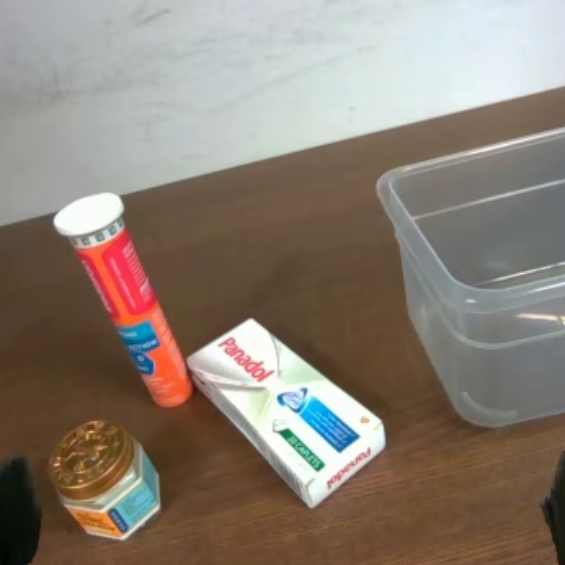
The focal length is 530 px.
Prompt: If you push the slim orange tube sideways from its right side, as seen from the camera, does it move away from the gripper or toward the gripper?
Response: away from the gripper

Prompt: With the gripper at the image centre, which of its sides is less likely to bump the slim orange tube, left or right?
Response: right

